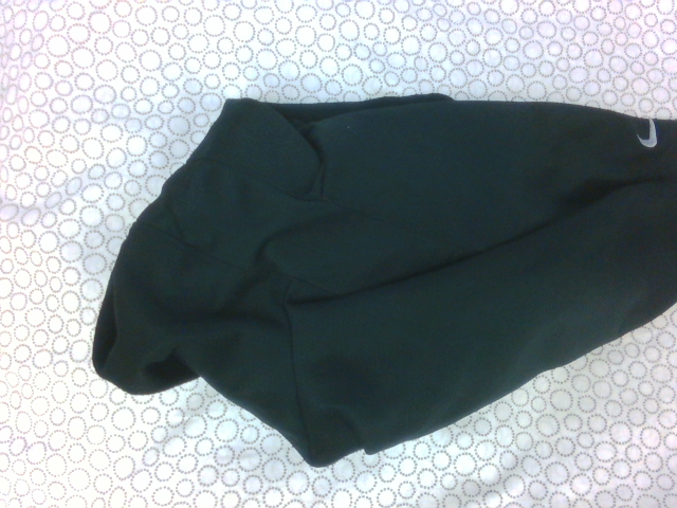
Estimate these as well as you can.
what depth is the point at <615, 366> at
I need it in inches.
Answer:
The distance from the camera to the point at <615, 366> is 14.2 inches.
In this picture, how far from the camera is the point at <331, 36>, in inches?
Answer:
The distance from the camera to the point at <331, 36> is 14.5 inches.
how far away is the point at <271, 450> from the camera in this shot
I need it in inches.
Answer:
The depth at the point at <271, 450> is 13.8 inches.
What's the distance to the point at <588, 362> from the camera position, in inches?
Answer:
The point at <588, 362> appears at a camera distance of 14.3 inches.
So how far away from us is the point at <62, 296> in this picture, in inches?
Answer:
Along the camera's viewing axis, the point at <62, 296> is 13.9 inches out.
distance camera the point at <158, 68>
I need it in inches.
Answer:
From the viewpoint of this photo, the point at <158, 68> is 14.4 inches away.
